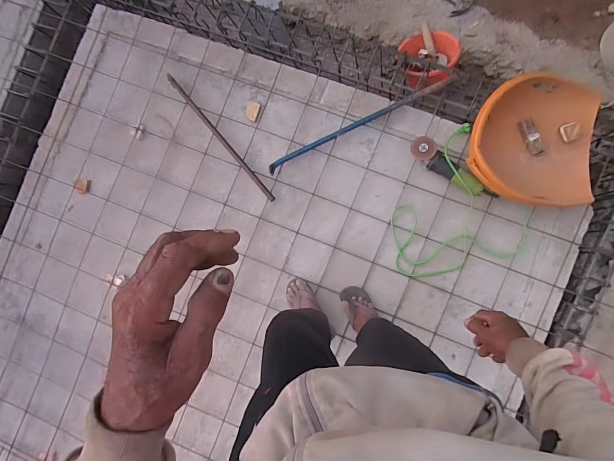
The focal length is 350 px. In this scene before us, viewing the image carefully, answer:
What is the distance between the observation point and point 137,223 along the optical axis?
4.601ft

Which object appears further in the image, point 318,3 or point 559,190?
point 318,3

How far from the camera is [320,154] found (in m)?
1.358

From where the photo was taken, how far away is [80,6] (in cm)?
155.5

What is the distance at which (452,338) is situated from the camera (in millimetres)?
1278

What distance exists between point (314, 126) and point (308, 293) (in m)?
0.634

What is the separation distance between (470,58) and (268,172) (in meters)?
1.034

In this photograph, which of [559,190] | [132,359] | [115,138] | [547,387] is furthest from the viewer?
[115,138]

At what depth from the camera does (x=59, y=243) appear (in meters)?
1.447

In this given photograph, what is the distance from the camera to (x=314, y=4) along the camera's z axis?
168.6cm

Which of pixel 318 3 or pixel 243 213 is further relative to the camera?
pixel 318 3

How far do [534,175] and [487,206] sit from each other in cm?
22.1

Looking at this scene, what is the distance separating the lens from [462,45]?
1540mm

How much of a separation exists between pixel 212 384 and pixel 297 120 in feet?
3.574

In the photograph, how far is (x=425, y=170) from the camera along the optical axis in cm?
127.2

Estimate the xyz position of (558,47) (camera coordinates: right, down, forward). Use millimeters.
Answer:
(1077, -781, 1516)

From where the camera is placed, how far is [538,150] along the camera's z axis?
47.09 inches

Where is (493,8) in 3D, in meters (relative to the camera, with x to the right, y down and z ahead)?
(0.846, -1.004, 1.603)

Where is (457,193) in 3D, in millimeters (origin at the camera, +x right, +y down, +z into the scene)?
(534, -132, 1261)

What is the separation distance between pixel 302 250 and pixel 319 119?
1.676 feet

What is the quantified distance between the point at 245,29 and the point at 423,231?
3.648 feet

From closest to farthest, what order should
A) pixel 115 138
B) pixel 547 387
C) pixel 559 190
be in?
pixel 547 387, pixel 559 190, pixel 115 138

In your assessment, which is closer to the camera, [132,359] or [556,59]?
[132,359]
